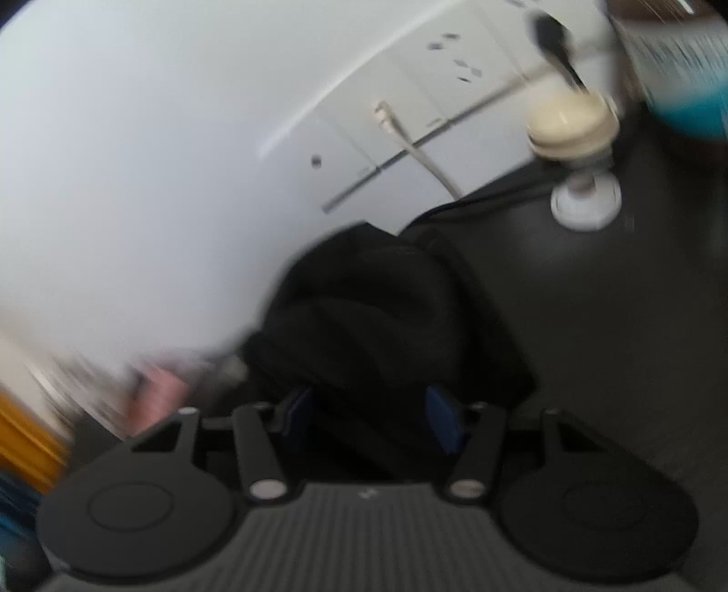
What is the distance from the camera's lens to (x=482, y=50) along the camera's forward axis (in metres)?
0.199

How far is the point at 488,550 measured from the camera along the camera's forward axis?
4.0 cm

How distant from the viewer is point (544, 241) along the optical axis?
21.0 centimetres

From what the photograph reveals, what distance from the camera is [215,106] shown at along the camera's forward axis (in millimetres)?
247

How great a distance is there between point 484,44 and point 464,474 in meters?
0.281

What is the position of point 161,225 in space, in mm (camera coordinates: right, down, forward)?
(-253, -101, 358)

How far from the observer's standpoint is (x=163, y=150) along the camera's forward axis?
277 millimetres

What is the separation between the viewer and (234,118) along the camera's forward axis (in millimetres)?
259

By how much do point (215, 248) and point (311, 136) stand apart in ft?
0.636

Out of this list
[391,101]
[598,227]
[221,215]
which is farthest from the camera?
[221,215]

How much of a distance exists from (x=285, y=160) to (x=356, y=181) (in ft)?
0.232

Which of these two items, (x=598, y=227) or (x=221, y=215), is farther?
(x=221, y=215)

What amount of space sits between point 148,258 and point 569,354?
48.8 centimetres

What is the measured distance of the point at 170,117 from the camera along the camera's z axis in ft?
0.815

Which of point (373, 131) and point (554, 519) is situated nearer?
point (554, 519)

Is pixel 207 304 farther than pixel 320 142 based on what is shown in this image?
Yes

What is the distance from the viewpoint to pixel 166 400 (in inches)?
24.68

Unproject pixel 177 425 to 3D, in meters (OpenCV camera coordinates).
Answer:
(-0.052, 0.032, 0.079)

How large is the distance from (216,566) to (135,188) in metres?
0.410

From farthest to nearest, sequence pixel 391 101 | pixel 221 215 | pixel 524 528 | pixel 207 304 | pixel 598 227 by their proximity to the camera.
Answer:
1. pixel 207 304
2. pixel 221 215
3. pixel 391 101
4. pixel 598 227
5. pixel 524 528

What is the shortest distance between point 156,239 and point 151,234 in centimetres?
1.0

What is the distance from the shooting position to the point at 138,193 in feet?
1.047

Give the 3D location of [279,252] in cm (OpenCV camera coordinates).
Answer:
(-10.2, -6.5, 38.5)
